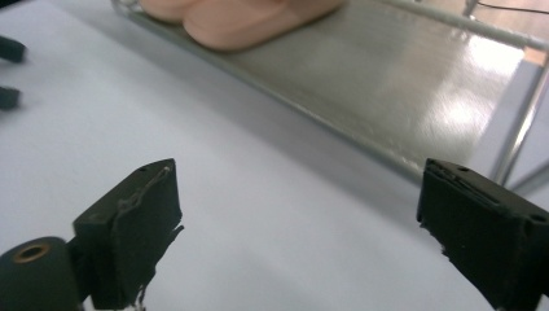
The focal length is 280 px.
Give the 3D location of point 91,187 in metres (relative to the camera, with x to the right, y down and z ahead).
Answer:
(-0.148, 0.026, 0.227)

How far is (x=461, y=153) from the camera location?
0.240 m

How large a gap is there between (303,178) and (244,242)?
7.0 centimetres

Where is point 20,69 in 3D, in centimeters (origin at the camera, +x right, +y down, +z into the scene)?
(-28.6, -9.7, 31.6)

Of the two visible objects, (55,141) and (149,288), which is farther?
(55,141)

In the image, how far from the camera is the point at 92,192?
0.735 feet

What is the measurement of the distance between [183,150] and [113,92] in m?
0.116

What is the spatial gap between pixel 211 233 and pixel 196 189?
0.040 m

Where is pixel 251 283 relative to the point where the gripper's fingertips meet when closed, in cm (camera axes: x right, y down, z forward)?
(-2.3, 7.7, 7.2)

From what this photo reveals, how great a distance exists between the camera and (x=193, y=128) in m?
0.261

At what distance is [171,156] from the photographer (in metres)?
0.244

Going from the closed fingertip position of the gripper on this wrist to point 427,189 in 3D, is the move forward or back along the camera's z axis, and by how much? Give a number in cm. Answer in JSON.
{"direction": "back", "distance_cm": 2.5}

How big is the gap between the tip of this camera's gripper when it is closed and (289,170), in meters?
0.122

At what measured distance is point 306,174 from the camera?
0.231m

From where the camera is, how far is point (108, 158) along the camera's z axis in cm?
24.3

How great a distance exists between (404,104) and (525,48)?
18.5 centimetres

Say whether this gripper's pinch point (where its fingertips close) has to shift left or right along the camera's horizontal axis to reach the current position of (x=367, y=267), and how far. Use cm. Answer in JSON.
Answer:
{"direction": "right", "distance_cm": 5.4}

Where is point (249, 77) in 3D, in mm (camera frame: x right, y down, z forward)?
(-26, -81, 294)

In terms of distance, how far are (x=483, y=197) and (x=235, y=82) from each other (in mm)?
262

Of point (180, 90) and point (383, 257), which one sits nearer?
point (383, 257)

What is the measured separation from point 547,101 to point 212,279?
34.8cm

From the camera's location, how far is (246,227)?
206mm

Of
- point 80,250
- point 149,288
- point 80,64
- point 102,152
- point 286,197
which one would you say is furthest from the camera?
point 80,64

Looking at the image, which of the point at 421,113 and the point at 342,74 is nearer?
the point at 421,113

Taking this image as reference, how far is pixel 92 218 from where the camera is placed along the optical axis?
61mm

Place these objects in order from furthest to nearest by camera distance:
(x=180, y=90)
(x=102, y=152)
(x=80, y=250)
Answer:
1. (x=180, y=90)
2. (x=102, y=152)
3. (x=80, y=250)

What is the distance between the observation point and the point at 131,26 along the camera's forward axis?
363mm
